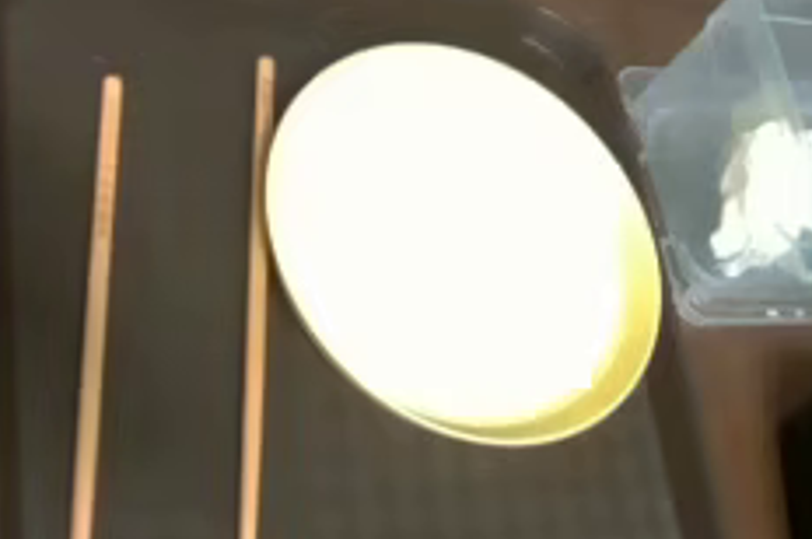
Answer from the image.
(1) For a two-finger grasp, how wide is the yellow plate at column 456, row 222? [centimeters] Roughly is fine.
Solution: From the image, the width of the yellow plate at column 456, row 222 is estimated at 18 centimeters.
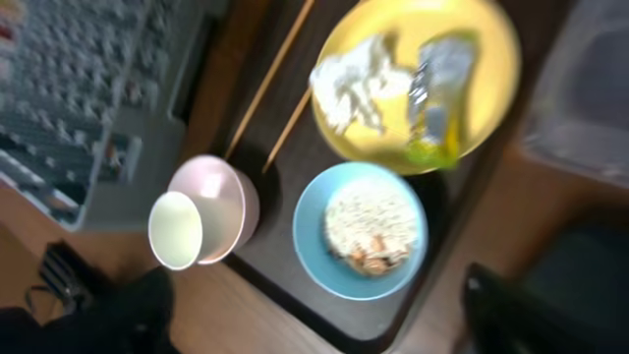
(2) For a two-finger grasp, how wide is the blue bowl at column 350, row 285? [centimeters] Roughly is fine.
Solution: From the image, the width of the blue bowl at column 350, row 285 is estimated at 12 centimeters.
